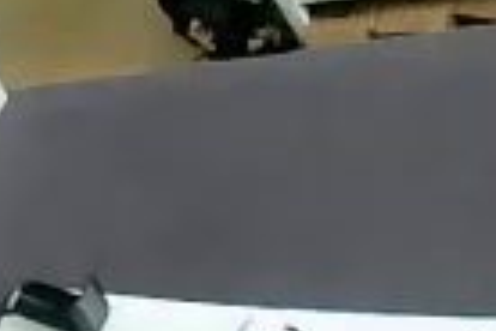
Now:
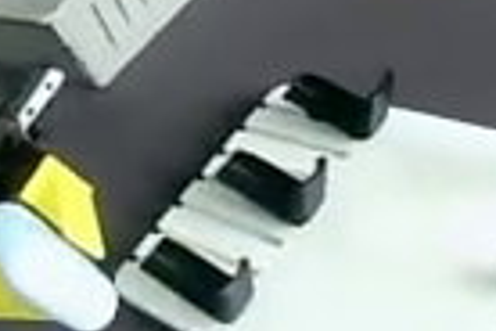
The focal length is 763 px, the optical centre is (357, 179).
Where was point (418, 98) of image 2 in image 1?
[139, 281]
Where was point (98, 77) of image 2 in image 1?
out of view
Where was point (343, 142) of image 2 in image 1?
out of view
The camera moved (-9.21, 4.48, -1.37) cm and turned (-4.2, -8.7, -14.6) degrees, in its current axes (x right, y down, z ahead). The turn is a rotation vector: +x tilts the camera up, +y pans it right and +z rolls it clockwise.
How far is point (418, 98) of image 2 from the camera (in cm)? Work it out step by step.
Same point in image 1: (139, 281)
Lens distortion: too large to triangulate
Depth by eye ≈ 42.0 cm
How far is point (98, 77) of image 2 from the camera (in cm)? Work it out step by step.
Same point in image 1: out of view, so can't triangulate
Depth by eye ≈ 53.4 cm
